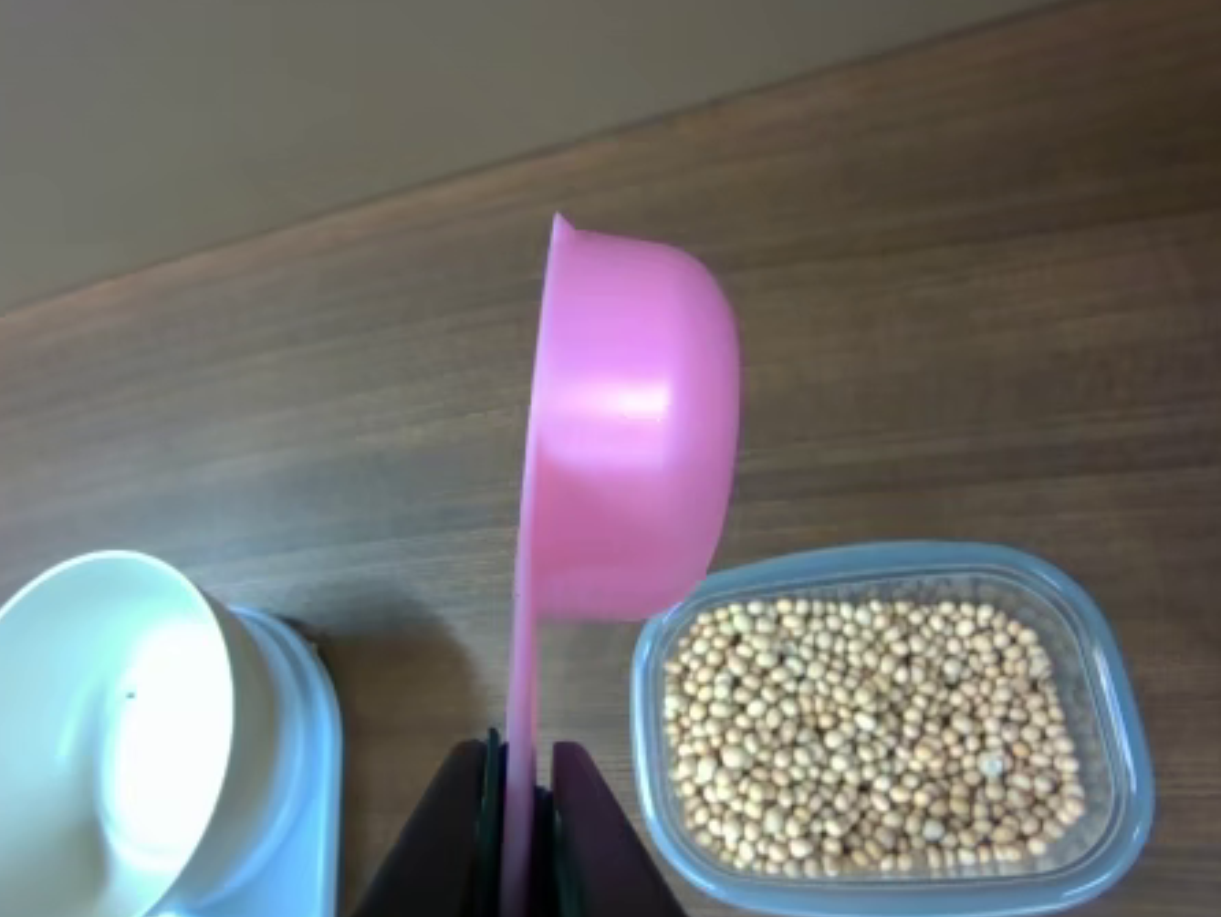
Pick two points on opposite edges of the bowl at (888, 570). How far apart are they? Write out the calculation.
True span ≈ 15.8 cm
Edge pixels: (633, 749), (1136, 721)
Span in the image = sqrt((1136 - 633)^2 + (749 - 721)^2) = 504 px
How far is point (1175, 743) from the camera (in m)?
0.32
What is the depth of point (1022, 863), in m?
0.29
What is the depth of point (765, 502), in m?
0.41
